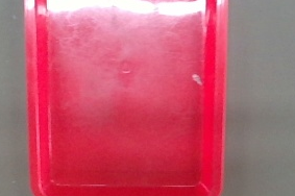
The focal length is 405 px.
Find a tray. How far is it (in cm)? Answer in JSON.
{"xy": [126, 101], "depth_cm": 57.2}
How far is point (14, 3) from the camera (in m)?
0.562
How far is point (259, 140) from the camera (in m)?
0.573
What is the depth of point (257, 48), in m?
0.558
